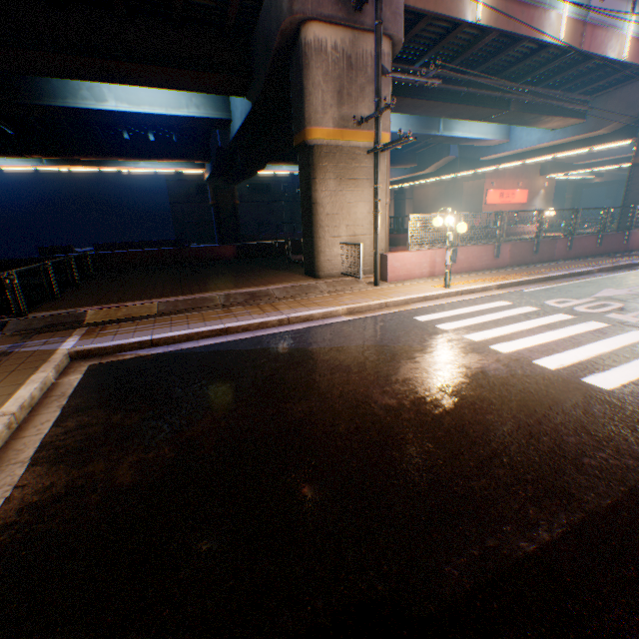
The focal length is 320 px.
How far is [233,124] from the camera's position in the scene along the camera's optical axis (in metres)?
17.6

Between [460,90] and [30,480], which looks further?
[460,90]

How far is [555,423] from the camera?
372 cm

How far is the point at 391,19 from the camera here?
1037cm

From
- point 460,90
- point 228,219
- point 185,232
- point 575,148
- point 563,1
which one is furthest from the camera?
point 185,232

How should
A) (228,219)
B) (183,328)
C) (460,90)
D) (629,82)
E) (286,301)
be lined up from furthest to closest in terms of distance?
(228,219), (629,82), (460,90), (286,301), (183,328)

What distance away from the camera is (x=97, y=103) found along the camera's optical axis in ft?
50.2

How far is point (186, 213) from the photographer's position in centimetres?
4650

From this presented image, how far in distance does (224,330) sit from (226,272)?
8.16 metres

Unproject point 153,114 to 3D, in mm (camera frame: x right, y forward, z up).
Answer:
(-8496, 16328, 10486)

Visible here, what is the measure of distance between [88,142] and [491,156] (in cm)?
3238

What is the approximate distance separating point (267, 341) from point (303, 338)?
2.50ft

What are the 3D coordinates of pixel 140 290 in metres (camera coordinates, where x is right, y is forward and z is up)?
(-6.26, 11.16, 1.03)

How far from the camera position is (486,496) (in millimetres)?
2797

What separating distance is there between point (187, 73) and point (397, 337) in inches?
515

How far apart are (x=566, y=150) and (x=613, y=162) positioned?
47.6ft

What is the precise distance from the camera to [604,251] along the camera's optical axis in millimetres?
15969

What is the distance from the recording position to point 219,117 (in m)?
17.5

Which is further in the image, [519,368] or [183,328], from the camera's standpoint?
[183,328]

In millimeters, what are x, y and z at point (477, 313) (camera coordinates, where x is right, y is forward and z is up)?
(4013, 8102, 165)

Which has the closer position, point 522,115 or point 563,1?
point 563,1

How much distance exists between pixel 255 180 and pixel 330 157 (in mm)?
42731

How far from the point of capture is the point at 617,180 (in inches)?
2191
